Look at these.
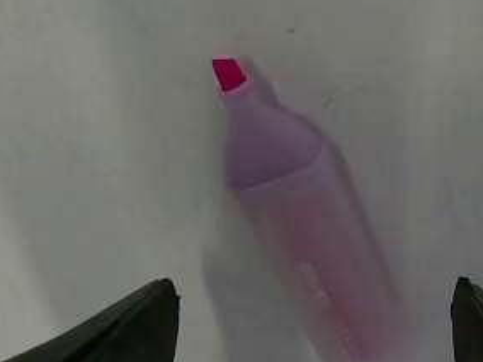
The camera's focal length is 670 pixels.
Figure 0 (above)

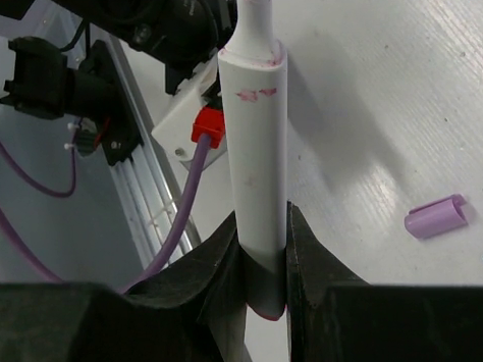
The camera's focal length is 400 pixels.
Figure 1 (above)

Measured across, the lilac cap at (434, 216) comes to 0.023 metres.
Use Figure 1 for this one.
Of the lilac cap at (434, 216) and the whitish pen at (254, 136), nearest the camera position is the whitish pen.
